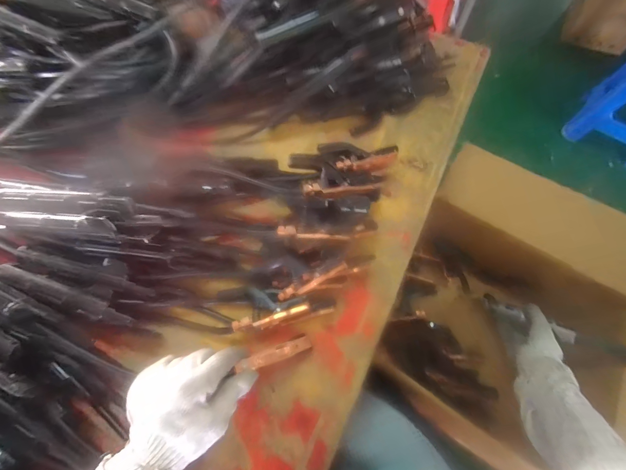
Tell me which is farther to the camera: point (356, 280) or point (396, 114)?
point (396, 114)

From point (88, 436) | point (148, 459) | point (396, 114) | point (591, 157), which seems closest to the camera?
point (148, 459)

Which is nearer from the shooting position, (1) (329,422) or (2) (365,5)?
(1) (329,422)

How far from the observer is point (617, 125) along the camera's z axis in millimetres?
1325

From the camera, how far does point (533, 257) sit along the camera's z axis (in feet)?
1.818

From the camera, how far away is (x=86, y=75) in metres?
0.466

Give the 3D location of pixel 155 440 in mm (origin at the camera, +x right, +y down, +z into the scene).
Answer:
(-137, 180, 255)

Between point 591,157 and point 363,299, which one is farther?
point 591,157

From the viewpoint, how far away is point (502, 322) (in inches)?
24.12

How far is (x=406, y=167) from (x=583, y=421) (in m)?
0.413

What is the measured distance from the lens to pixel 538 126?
1579 mm

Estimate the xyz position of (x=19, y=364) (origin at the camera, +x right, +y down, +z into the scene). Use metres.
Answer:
(-0.301, 0.133, 0.299)

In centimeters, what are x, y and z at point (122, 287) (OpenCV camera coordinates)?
(-23.1, 6.3, 35.5)

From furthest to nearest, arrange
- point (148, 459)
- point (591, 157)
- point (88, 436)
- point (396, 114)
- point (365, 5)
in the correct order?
1. point (591, 157)
2. point (396, 114)
3. point (365, 5)
4. point (88, 436)
5. point (148, 459)

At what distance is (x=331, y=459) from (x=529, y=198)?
2.384ft

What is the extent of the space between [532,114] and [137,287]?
1.957 m

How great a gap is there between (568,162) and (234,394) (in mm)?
1943

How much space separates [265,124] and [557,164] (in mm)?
1774

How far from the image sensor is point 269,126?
19.46 inches

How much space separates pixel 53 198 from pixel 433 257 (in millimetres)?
723

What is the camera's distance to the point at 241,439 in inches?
13.05

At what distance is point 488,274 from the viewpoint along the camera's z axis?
68.2 cm

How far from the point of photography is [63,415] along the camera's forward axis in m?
0.315
